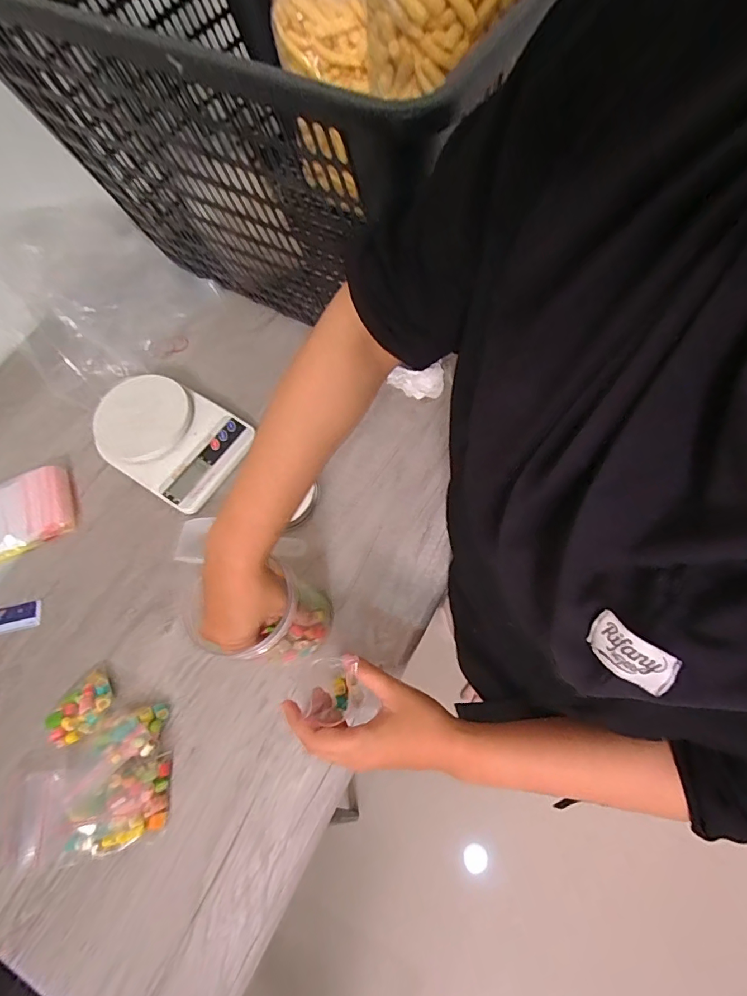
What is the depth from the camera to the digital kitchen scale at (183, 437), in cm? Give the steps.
Edges: (105, 395), (228, 477)
Real size across the line of sight ≈ 17.9 cm
Size in the image = √((228 − 105)² + (477 − 395)²) = 148 px
Focal length ≈ 440 px
Depth = focal length × real size / size in the image = 440 × 17.9 / 148 = 53.2 cm
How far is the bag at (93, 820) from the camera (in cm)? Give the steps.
Edges: (8, 822), (171, 781)
Real size across the line of sight ≈ 15.6 cm
Size in the image = √((171 − 8)² + (822 − 781)²) = 168 px
Depth = focal length × real size / size in the image = 440 × 15.6 / 168 = 40.9 cm
